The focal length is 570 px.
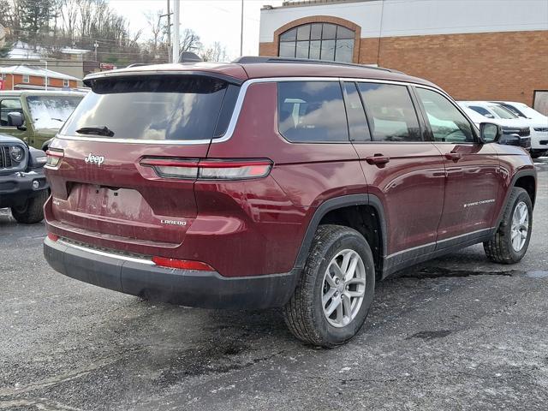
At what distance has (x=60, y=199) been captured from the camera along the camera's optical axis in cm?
379

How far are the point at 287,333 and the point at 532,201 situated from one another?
11.9ft

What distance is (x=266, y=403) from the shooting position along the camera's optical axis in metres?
2.99

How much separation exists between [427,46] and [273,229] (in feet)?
101

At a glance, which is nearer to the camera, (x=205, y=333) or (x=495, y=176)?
(x=205, y=333)

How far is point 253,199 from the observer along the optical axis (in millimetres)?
3104

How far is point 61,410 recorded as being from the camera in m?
2.90

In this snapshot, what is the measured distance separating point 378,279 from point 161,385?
1.77m

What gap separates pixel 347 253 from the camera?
3.71 metres

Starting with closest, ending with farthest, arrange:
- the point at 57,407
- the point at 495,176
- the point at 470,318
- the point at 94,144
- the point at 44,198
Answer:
the point at 57,407 → the point at 94,144 → the point at 470,318 → the point at 495,176 → the point at 44,198

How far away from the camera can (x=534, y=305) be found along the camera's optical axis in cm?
462

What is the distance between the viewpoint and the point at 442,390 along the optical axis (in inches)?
124

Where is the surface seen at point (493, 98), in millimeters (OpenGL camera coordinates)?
(11397, 5576, -29625)

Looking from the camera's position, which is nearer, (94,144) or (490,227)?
(94,144)

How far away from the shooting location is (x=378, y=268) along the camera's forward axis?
13.5 ft

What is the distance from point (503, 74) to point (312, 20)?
11830 mm

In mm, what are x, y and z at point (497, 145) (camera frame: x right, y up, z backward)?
(2133, 575, -5438)

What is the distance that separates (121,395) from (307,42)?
113 feet

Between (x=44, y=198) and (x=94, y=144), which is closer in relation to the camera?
(x=94, y=144)

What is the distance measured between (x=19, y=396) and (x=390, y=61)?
3236 centimetres

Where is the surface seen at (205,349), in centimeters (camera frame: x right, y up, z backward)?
(-44, -93, -367)

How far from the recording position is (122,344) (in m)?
3.75

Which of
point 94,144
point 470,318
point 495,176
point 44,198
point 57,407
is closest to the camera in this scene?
point 57,407
